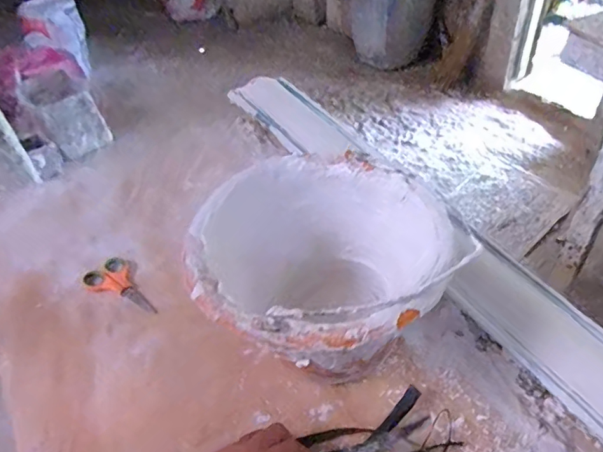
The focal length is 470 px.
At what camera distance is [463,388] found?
0.492 m

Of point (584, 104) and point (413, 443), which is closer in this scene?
point (413, 443)

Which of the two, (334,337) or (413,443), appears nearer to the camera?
(334,337)

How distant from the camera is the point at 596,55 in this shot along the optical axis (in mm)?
1195

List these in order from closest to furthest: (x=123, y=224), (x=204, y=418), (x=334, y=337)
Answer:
(x=334, y=337), (x=204, y=418), (x=123, y=224)

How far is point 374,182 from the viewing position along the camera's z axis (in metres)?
0.532

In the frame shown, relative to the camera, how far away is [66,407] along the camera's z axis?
516 millimetres

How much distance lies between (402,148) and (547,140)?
717 mm

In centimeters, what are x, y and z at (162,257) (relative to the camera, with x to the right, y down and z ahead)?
(-18.9, 4.8, 68.4)

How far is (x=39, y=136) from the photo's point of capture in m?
2.413

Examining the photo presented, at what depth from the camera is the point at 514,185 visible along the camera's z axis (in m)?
2.035

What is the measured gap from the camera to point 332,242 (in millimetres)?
580

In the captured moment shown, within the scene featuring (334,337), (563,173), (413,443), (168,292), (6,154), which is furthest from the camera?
(563,173)

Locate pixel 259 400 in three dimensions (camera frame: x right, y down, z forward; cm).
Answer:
(-4.5, 19.1, 50.1)

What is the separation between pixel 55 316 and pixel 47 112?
200.4 centimetres

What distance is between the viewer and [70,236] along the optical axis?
724 mm

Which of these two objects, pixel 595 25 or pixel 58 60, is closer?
pixel 595 25

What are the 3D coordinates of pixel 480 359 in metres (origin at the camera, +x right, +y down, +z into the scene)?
(0.208, 0.155, 0.511)

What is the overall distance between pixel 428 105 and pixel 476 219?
3.341 feet

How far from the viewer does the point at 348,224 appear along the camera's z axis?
0.568m

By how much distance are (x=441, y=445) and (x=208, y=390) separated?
0.846ft

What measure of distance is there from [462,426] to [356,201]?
10.84 inches

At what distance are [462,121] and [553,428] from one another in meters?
2.306
